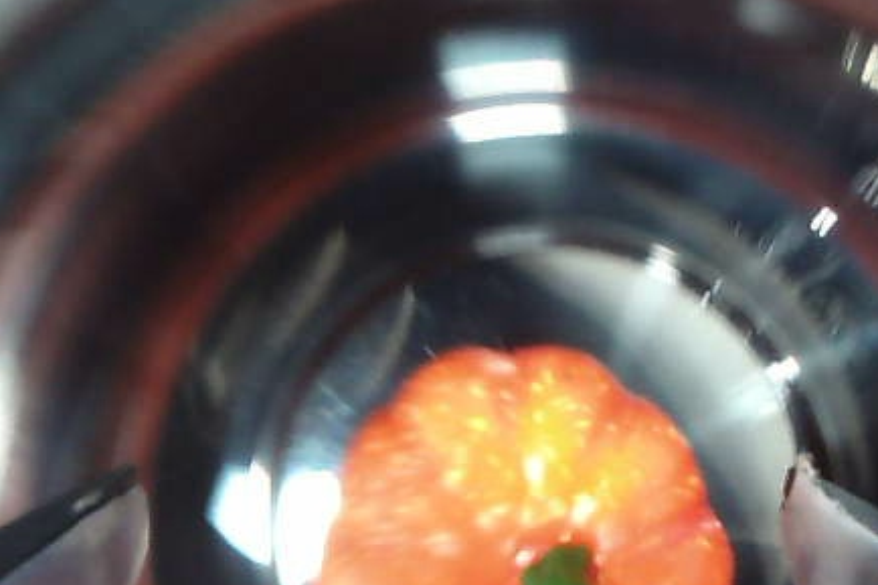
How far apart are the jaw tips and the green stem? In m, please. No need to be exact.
0.03 m

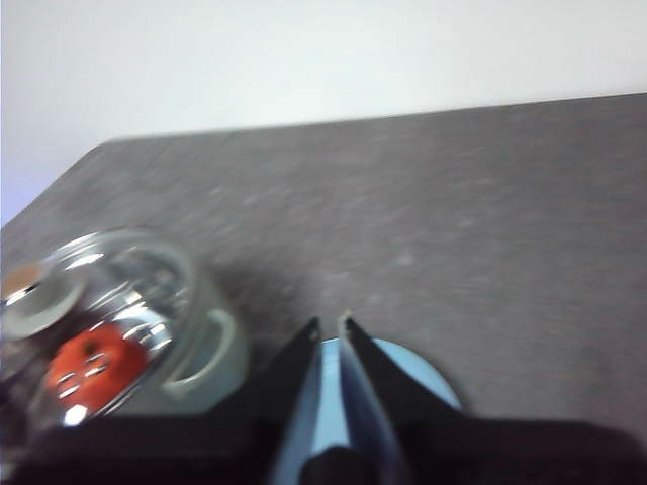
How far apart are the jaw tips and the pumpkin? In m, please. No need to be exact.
0.33 m

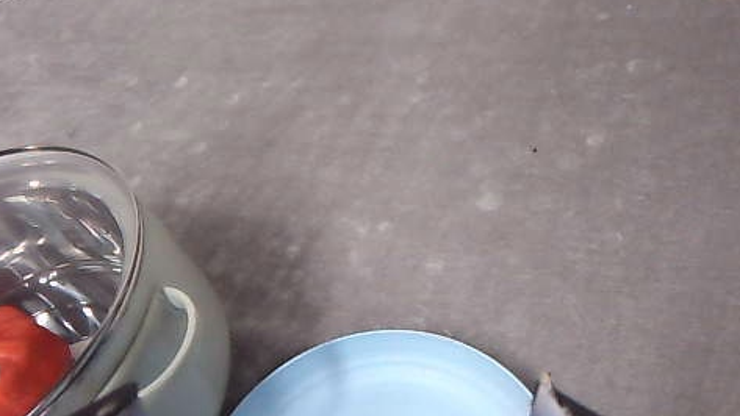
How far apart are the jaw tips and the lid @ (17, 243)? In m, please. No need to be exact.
0.40 m

